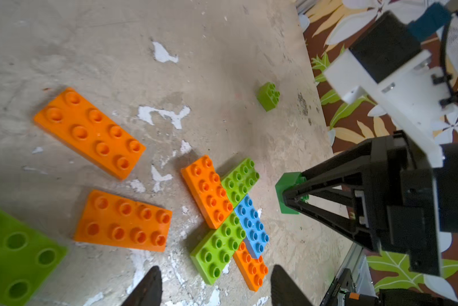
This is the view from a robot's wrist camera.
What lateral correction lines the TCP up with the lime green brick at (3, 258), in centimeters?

Left: 10.8 cm

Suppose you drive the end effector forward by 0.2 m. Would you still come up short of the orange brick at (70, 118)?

No

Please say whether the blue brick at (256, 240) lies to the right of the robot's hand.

Yes

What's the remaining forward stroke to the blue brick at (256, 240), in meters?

0.099 m

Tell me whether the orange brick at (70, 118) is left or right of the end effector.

Left

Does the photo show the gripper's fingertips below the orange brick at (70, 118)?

Yes

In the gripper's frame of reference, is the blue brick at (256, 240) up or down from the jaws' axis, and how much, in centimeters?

Down: 8.0 cm

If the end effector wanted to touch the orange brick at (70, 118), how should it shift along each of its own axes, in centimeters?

Left: 9.9 cm, up: 5.8 cm, forward: 6.6 cm

